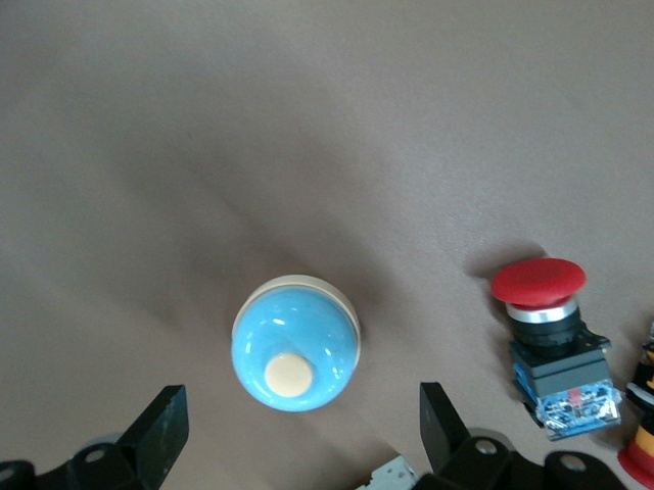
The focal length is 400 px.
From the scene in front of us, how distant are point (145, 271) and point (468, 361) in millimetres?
173

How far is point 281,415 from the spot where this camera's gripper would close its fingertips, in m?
0.062

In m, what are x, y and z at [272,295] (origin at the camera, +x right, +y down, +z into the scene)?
(-0.026, 0.022, 0.181)

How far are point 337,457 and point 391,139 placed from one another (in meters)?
0.172

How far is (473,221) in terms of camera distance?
7.51 inches

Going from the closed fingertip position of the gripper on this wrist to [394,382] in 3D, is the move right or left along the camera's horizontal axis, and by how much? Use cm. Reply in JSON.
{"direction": "right", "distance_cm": 4.5}

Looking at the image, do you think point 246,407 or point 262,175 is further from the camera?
point 246,407

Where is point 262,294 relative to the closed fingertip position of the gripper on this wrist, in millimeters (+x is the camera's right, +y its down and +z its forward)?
(-21, -37, 23)

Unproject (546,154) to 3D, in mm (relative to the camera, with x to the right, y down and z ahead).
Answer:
(101, -43, 184)

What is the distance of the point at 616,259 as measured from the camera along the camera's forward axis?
7.52 inches

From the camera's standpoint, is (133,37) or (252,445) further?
(252,445)

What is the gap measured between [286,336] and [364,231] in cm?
6.3

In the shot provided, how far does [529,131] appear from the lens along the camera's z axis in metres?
0.182

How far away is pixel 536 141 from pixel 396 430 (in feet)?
0.535

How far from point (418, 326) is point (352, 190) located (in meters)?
0.077

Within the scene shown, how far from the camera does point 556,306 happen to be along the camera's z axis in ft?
0.543

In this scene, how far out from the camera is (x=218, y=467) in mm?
222

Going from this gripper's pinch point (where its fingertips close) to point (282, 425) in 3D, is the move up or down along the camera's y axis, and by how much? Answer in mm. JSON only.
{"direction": "down", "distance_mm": 38}

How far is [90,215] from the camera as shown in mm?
199

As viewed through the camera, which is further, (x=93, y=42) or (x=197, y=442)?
(x=197, y=442)

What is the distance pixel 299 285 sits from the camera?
0.620ft

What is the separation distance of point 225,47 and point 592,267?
205mm

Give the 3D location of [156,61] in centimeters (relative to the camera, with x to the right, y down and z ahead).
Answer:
(-8.1, -8.7, 18.5)

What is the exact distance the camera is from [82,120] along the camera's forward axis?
191mm

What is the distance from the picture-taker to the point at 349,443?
0.707 feet
